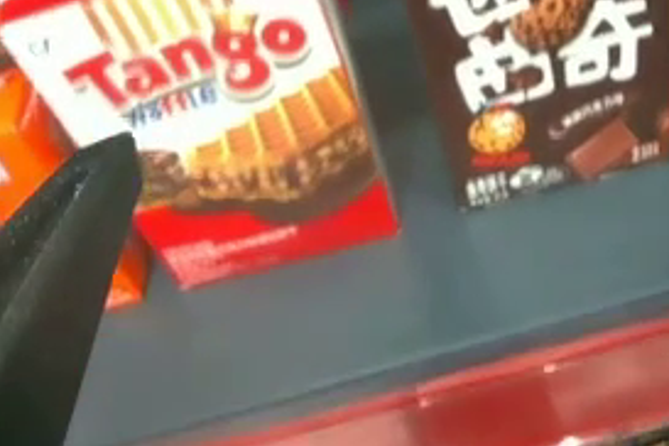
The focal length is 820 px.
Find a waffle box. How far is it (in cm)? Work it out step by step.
Location: (172, 30)
Endpoints: (66, 129), (347, 53)
Span in the image = √((347 − 66)² + (129 − 53)²) = 291 px
Physical span ≈ 9.8 cm
Depth = focal length × physical span / span in the image = 820 × 9.8 / 291 = 27.6 cm
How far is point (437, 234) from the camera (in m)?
0.330
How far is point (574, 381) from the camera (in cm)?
28.6
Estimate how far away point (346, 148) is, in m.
0.297
